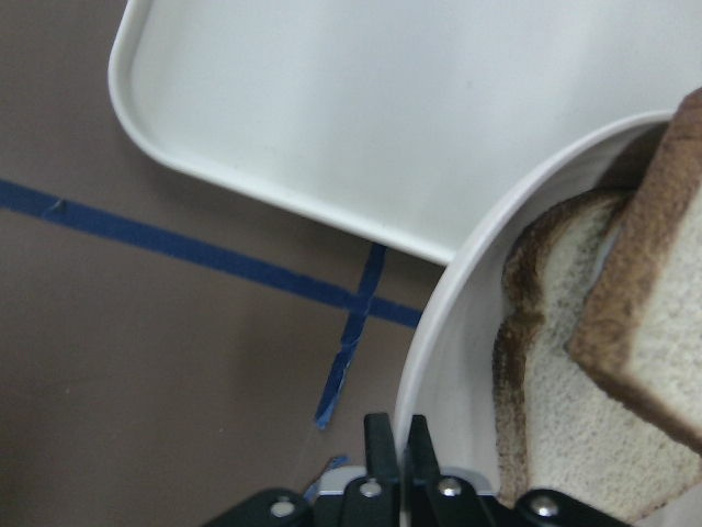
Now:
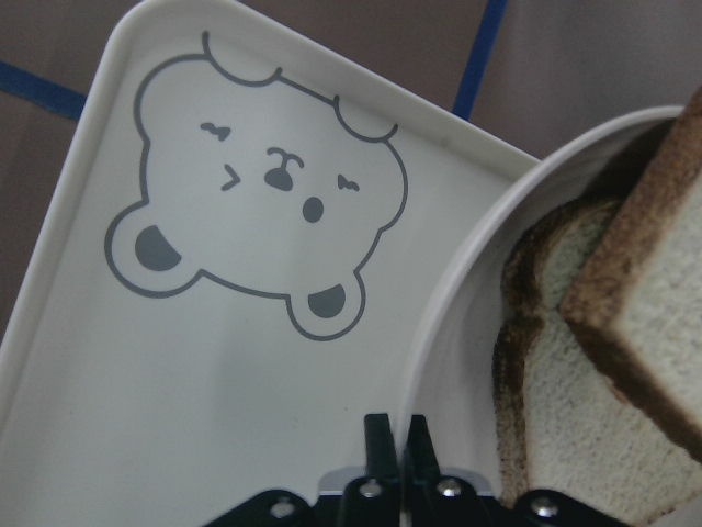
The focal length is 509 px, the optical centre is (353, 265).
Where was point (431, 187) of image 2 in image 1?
out of view
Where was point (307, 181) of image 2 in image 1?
out of view
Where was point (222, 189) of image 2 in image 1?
out of view
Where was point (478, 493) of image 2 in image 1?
on the gripper
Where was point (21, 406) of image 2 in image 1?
[150, 19]
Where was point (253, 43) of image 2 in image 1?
out of view
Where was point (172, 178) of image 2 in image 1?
out of view
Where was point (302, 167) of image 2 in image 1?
out of view
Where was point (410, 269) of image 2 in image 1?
out of view
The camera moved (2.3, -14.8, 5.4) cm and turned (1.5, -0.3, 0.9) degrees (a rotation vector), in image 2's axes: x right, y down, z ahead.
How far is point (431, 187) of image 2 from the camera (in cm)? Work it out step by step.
Match in image 1: out of view, so can't triangulate
Depth ~ 23.6 cm
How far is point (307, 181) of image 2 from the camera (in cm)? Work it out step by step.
Match in image 1: out of view, so can't triangulate
Depth ~ 21.1 cm
